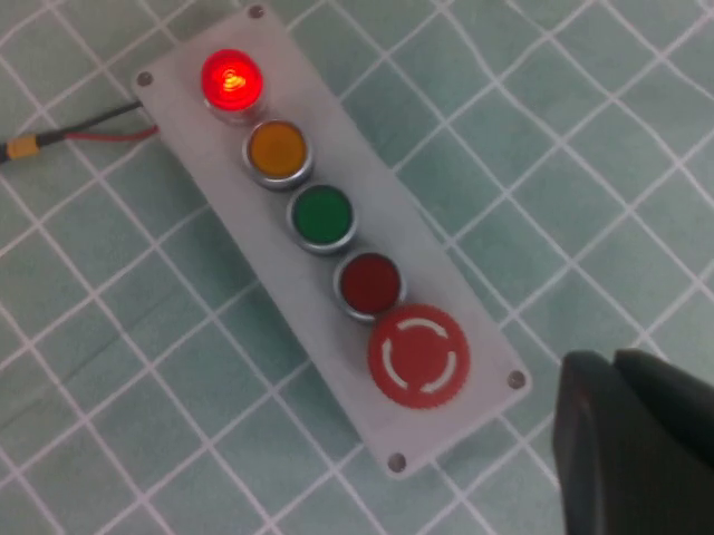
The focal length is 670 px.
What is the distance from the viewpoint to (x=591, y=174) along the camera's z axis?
13.65 inches

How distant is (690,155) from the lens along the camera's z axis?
0.35 meters

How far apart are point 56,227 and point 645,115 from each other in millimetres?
307

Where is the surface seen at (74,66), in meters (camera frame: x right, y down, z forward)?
(-0.146, -0.112, 0.362)

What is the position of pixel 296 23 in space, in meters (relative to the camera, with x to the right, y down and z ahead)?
(-0.028, -0.135, 0.364)

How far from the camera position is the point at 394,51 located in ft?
1.18

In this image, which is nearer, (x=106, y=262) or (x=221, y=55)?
(x=221, y=55)

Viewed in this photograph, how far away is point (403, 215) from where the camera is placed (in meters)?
0.28

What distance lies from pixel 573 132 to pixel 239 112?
7.02 inches

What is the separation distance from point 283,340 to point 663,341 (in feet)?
0.61

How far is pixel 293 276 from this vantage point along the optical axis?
27.7 cm

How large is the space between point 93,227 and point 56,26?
117 mm

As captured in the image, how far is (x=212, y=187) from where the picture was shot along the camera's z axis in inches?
11.15

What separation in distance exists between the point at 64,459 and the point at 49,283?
3.39 inches

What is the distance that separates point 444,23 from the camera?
14.29 inches

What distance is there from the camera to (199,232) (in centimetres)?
34.2

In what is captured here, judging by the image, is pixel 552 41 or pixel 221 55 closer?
pixel 221 55

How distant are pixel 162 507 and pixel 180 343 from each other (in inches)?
3.02

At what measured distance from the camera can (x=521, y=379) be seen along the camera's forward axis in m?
0.27

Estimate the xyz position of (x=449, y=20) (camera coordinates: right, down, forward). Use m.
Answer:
(0.054, -0.137, 0.363)
